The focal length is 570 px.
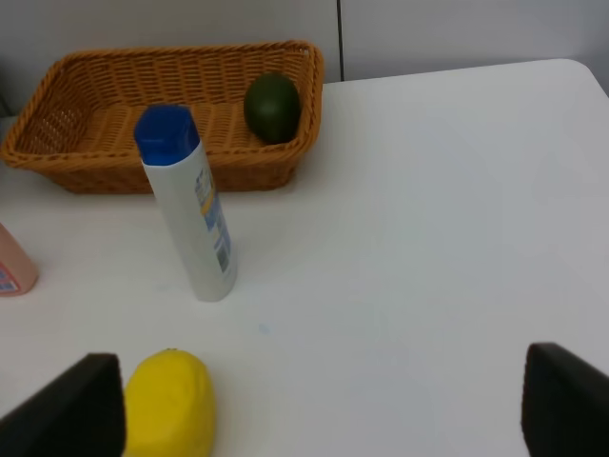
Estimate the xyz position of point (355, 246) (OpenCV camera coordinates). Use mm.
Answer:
(46, 12, 498)

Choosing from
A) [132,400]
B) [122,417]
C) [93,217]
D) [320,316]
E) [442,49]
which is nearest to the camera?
[122,417]

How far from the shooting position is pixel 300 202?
0.542m

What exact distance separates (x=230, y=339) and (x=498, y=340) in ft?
0.657

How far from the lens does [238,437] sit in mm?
393

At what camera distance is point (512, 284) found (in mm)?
454

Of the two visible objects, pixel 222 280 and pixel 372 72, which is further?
pixel 372 72

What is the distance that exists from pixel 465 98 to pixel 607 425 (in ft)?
1.890

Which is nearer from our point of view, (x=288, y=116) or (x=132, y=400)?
(x=132, y=400)

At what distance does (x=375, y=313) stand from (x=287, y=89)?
0.815ft

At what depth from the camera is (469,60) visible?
2.215 feet

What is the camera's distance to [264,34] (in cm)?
65.8

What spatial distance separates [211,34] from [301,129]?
219mm

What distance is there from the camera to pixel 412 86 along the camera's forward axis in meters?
0.650

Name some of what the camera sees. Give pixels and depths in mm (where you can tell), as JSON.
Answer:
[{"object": "white blue-capped tube", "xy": [195, 214], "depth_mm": 399}, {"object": "green avocado", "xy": [273, 107], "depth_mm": 558}, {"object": "pink bottle", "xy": [14, 268]}, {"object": "orange-tan basket", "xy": [96, 153]}, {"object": "yellow lemon", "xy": [169, 405], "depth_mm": 356}]

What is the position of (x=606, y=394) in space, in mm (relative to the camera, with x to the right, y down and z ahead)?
(49, 26, 93)

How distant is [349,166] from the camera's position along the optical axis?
57.0cm

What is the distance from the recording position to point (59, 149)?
1.972 feet
